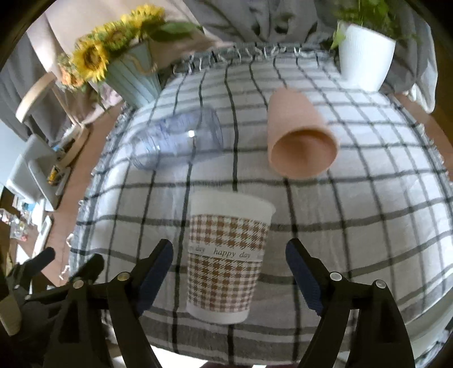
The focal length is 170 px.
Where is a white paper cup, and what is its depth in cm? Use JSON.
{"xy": [228, 224], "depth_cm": 11.3}
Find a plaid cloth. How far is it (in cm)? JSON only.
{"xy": [376, 216], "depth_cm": 14.3}
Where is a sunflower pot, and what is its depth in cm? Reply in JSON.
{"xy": [131, 74], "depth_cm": 28.0}
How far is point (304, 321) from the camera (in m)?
0.118
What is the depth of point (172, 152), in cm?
19.0
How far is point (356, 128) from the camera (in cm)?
20.4
